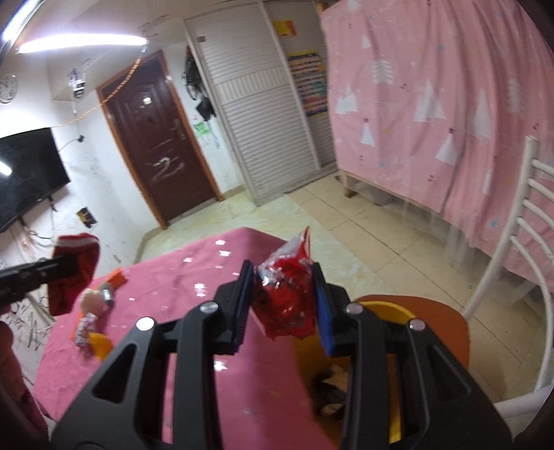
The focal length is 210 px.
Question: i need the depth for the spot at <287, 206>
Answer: From where the picture was taken, the spot at <287, 206> is about 1927 millimeters away.

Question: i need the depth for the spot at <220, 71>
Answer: From where the picture was taken, the spot at <220, 71> is about 1462 millimeters away.

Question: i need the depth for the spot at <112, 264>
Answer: From where the picture was taken, the spot at <112, 264> is about 1470 millimeters away.

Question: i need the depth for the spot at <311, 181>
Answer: From where the picture was taken, the spot at <311, 181> is about 2191 millimeters away.

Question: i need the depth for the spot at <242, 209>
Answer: From where the picture was taken, the spot at <242, 209> is about 2172 millimeters away.

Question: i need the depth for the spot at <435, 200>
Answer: From where the picture was taken, the spot at <435, 200> is about 869 millimeters away.

